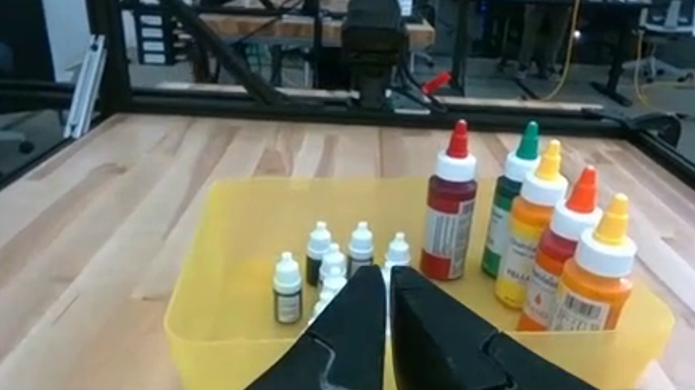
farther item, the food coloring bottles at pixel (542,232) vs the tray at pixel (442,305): food coloring bottles
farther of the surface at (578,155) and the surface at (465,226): surface at (578,155)
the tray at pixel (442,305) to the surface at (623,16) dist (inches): 192
